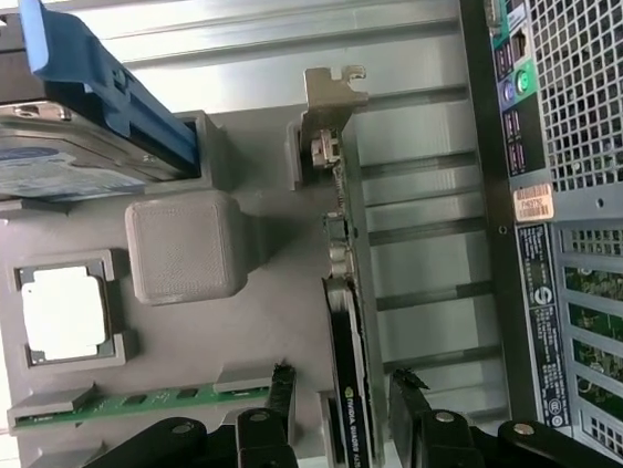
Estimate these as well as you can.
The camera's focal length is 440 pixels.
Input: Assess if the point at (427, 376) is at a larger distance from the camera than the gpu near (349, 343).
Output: yes
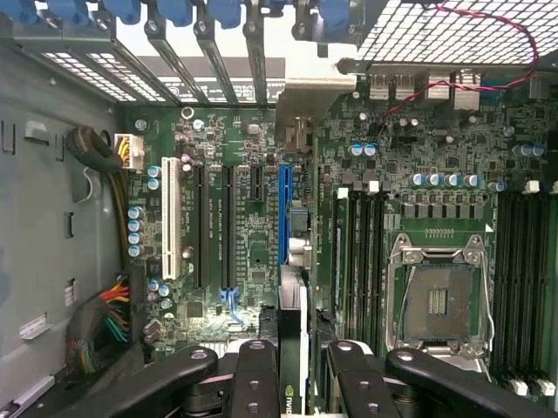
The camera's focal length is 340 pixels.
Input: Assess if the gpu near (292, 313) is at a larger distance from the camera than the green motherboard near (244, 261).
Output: no
